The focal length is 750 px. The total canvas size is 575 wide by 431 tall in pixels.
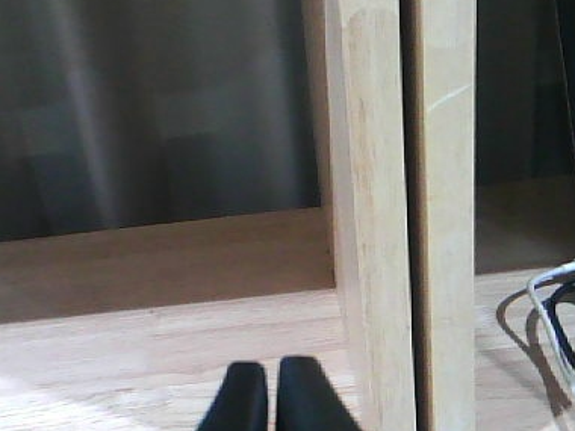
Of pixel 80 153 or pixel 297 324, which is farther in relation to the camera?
pixel 80 153

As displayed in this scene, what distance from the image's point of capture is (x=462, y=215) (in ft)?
0.858

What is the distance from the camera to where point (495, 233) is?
516 millimetres

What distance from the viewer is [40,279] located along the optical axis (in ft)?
1.721

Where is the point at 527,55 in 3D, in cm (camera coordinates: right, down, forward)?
(18.8, -12.6, 59.8)

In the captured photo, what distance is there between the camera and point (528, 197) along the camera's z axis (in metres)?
0.564

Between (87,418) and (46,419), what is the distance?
0.022 metres

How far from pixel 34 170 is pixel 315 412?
588mm

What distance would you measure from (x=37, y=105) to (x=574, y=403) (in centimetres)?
46.8

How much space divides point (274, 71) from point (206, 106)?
0.064 meters

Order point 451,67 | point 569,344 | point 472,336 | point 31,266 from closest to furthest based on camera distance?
point 451,67 → point 472,336 → point 569,344 → point 31,266

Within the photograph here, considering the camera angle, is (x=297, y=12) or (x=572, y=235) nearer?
(x=572, y=235)

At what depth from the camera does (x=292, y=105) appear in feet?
2.061

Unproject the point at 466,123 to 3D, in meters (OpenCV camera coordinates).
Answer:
(0.059, -0.030, 0.248)

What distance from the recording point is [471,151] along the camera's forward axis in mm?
252

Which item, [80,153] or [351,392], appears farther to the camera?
[80,153]

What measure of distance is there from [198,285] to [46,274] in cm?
12.0

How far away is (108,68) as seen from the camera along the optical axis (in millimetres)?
609

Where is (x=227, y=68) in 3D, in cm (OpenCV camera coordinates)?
(-4.9, -12.1, 61.7)

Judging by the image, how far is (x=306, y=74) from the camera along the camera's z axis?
0.608 m

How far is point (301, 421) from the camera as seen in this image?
9.4 centimetres

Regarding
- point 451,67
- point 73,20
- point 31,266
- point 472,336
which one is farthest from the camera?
point 73,20

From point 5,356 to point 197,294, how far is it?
0.395 feet
